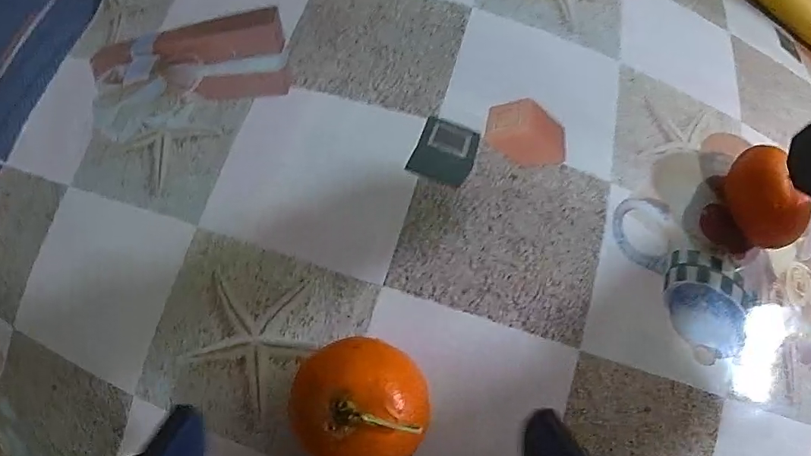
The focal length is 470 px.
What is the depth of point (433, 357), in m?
0.138
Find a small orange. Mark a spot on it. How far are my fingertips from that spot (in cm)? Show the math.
Where the fingertips would meet: pixel (358, 403), depth ≈ 13.1 cm
Small orange: pixel (358, 403), depth ≈ 10.5 cm
Ahead = object depth - fingertip depth = 10.5 - 13.1 = -2.6 cm
Right of the fingertips ≈ 0.0 cm
Down from the fingertips ≈ -0.7 cm
Straight-line distance = sqrt(ahead^2 + right^2 + down^2) = sqrt((-2.6)^2 + 0.0^2 + (-0.7)^2) = 2.7 cm
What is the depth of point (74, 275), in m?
0.151
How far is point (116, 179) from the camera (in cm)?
15.9
